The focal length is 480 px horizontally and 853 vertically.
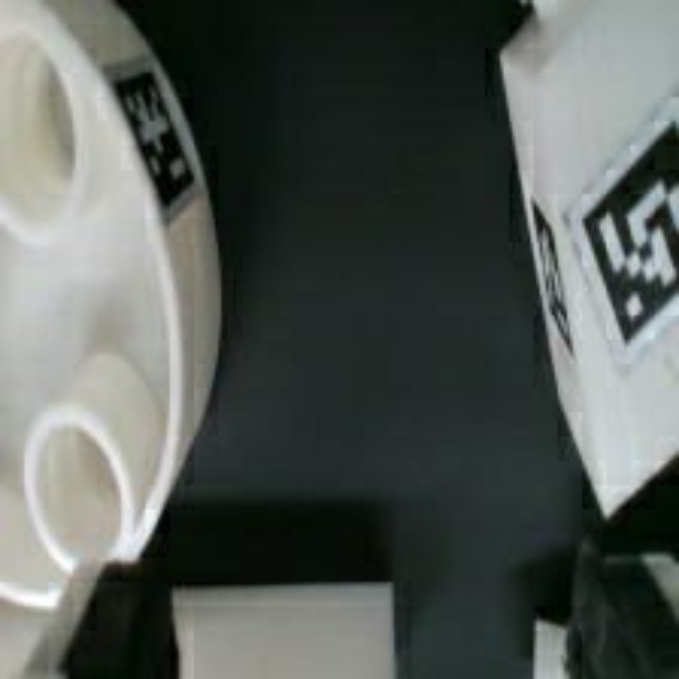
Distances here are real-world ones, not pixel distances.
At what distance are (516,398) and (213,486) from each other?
10.2cm

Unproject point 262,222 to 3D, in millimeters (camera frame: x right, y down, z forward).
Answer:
(-25, -19, 145)

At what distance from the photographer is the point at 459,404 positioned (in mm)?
151

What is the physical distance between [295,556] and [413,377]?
5.7 centimetres

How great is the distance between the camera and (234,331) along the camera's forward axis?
15.3cm

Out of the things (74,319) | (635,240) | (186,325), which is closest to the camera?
(635,240)

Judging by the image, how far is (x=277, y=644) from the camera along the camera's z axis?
0.157 meters

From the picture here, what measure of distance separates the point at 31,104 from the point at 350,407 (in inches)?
4.05

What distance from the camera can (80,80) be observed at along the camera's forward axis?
110 mm

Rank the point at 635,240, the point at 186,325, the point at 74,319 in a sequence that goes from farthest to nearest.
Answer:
1. the point at 74,319
2. the point at 186,325
3. the point at 635,240

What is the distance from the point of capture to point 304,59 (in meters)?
0.134

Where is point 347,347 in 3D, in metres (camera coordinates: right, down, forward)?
(0.001, 0.002, 0.151)

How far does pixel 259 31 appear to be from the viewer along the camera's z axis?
13.3cm

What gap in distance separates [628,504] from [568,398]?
0.045 m

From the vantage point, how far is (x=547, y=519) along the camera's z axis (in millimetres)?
157

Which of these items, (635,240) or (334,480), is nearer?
(635,240)

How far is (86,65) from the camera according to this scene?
109 millimetres

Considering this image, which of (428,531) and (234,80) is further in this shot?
(428,531)

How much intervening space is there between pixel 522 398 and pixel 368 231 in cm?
5.6

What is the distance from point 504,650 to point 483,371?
6.1cm

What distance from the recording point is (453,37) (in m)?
0.129

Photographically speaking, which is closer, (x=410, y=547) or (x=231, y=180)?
(x=231, y=180)

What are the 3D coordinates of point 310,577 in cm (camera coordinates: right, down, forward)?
(-1.2, 4.9, 17.0)
